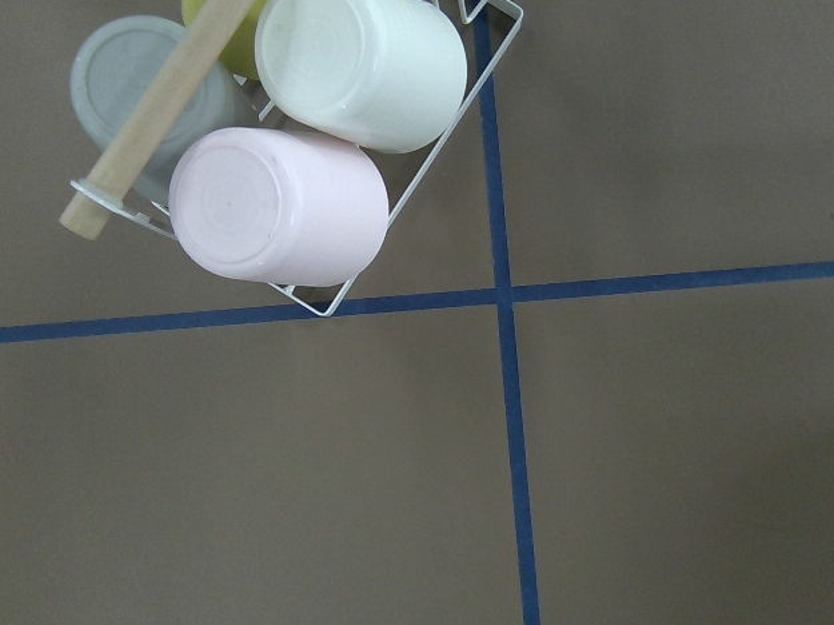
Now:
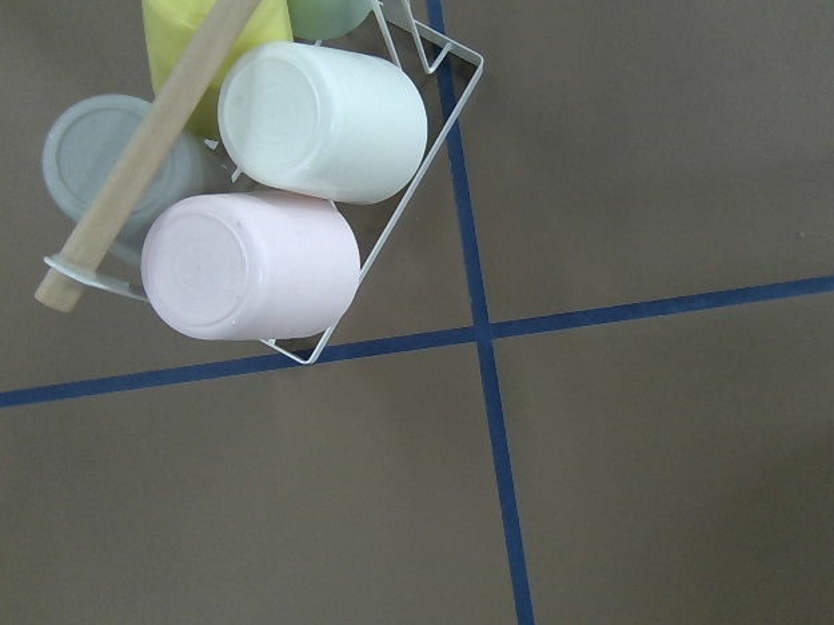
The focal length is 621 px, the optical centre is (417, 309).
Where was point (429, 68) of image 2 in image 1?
[466, 18]
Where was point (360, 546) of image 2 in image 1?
[367, 501]
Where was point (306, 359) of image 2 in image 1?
[323, 312]
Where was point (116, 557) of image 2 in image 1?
[122, 498]
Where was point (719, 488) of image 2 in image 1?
[731, 465]
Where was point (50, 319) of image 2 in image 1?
[63, 255]
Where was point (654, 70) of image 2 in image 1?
[698, 35]
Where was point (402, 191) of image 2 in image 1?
[431, 144]
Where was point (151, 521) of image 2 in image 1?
[158, 464]
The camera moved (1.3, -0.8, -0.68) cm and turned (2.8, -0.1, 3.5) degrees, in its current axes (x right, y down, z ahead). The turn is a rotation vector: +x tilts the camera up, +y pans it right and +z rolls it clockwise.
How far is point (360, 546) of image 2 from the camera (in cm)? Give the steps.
Same point in image 1: (367, 501)
Lens distortion: small
With the camera's turn undone = (367, 501) rotated by (-2.8, 0.1, -3.5) degrees = (380, 537)
Disparity in x = 380 - 360 = 20 px
Pixels from centre = 380 - 417 = -37 px
Depth = (focal length * move right - pixels from centre * move ahead) / disparity = (621 * 1.3 - (-37) * (-0.68)) / 20 = (807.3 - 25.16) / 20 = 782.14 / 20 = 39.1 cm
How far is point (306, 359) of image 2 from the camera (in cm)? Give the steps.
Same point in image 1: (323, 312)
Lens distortion: small
With the camera's turn undone = (323, 312) rotated by (-2.8, 0.1, -3.5) degrees = (325, 348)
Disparity in x = 325 - 306 = 19 px
Pixels from centre = 325 - 417 = -92 px
Depth = (focal length * move right - pixels from centre * move ahead) / disparity = (621 * 1.3 - (-92) * (-0.68)) / 19 = (807.3 - 62.56) / 19 = 744.74 / 19 = 39.2 cm
